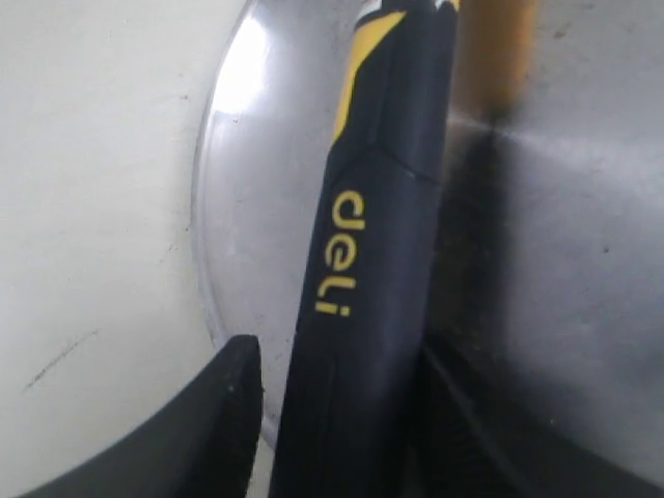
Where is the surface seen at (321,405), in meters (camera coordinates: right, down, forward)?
(-0.002, 0.033, 0.098)

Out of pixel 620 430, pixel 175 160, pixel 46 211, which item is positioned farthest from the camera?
pixel 46 211

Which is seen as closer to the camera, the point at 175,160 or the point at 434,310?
the point at 434,310

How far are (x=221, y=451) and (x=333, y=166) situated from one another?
0.193 ft

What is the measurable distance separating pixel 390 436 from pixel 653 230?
2.64 inches

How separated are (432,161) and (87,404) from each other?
0.196 metres

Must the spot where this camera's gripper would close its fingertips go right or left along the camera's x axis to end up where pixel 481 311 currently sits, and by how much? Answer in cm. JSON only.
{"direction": "right", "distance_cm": 3.5}

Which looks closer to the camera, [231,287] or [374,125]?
[374,125]

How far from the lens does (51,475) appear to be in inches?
9.07

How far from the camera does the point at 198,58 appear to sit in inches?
8.93

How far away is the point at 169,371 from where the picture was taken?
197mm

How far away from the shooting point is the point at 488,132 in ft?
0.430

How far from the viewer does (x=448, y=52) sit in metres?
0.108

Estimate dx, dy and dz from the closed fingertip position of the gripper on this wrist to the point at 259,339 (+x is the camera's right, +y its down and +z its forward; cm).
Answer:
(-2.3, 0.0, 3.9)

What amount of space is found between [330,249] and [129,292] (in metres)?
0.149

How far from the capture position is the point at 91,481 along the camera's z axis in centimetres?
6.4

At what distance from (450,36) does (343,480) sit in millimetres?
90

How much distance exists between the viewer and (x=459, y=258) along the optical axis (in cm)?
12.8

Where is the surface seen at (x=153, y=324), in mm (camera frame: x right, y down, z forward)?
(-72, 38, 208)

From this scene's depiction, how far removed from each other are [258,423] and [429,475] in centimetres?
3.8

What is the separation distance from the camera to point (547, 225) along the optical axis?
0.388 ft

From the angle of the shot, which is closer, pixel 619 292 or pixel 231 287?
pixel 619 292

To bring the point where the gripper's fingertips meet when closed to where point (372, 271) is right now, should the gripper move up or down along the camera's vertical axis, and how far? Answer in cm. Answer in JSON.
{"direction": "up", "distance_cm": 2.6}

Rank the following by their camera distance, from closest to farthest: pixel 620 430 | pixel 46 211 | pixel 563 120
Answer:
pixel 620 430 → pixel 563 120 → pixel 46 211

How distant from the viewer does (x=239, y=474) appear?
0.098m

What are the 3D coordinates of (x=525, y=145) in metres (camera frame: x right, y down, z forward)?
(0.048, -0.021, 0.125)

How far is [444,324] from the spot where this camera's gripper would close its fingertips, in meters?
0.029
